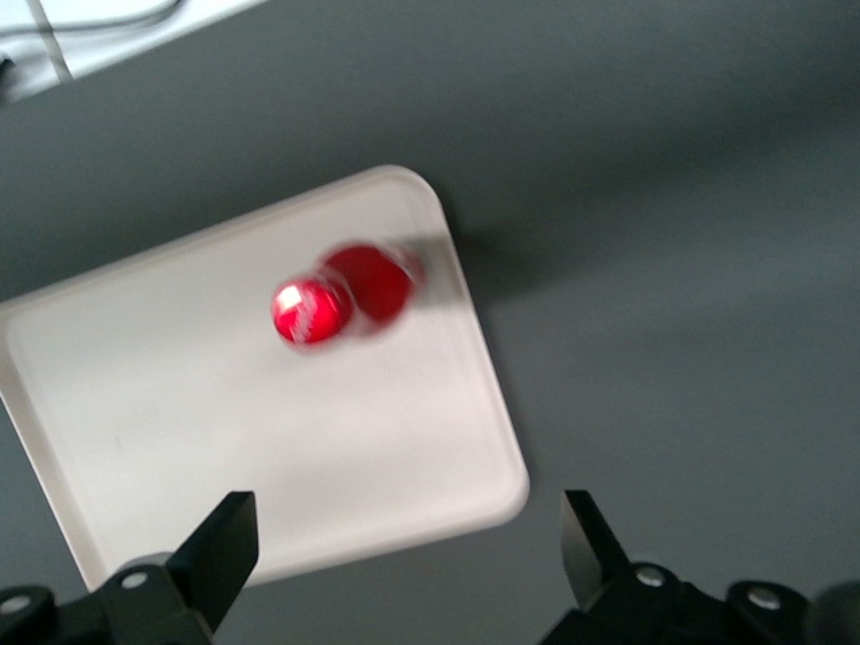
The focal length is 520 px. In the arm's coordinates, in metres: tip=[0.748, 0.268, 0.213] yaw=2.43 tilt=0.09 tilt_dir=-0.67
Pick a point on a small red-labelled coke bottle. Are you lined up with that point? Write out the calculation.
Small red-labelled coke bottle: pixel (312, 305)
Going straight down, the gripper lands at: (451, 356)
Gap right in the image ≈ -0.036 m
Gap up in the image ≈ 0.056 m
Image right, in the arm's axes = (cos(yaw), sin(yaw)) = (cos(2.43), sin(2.43)) = (-0.757, 0.653)
Image up, in the arm's axes = (-sin(yaw), cos(yaw)) = (-0.653, -0.757)
Move = gap right × image right + gap up × image up = -0.036 × (-0.757, 0.653) + 0.056 × (-0.653, -0.757) = (-0.009, -0.066) m
New position = tip + move = (0.748, 0.268) + (-0.009, -0.066) = (0.739, 0.202) m
Distance to move = √((-0.009)² + (-0.066)²) = 0.067 m
Lined up (within 0.02 m)? 0.067 ≥ 0.02, so no
